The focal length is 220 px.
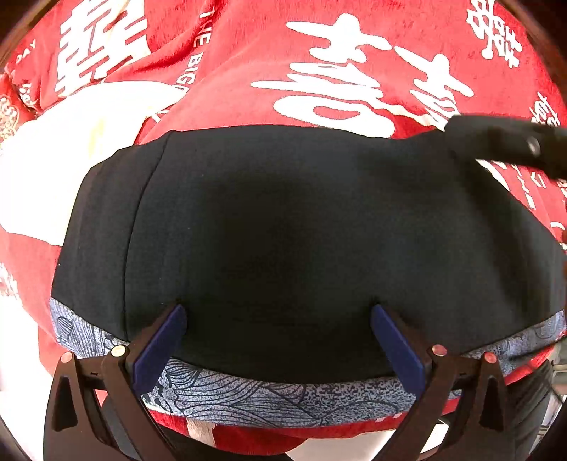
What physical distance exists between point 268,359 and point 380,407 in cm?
7.2

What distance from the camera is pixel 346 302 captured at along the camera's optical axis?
10.2 centimetres

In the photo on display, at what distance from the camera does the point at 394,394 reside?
8.8cm

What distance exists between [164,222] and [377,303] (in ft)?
0.403

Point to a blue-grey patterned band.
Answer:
[247,394]

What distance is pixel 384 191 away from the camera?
0.118 meters

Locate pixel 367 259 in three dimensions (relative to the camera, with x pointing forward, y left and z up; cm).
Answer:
(10.6, -4.5, -0.9)

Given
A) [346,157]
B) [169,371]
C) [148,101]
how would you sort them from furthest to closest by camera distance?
[148,101], [346,157], [169,371]

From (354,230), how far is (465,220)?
3.48 inches

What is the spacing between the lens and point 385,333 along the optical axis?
8.7cm

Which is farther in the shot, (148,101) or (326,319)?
(148,101)

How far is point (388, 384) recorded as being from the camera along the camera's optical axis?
90 millimetres

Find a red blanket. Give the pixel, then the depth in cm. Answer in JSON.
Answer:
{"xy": [247, 71], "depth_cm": 24.5}

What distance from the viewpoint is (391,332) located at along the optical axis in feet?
0.271

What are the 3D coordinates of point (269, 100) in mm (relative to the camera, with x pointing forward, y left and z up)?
(200, 10, 151)

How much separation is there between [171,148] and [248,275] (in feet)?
0.342

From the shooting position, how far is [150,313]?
9.9 centimetres

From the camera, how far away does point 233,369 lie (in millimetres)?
95

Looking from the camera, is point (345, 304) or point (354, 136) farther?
point (354, 136)

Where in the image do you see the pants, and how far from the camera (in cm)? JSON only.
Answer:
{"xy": [276, 227], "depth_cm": 11.0}
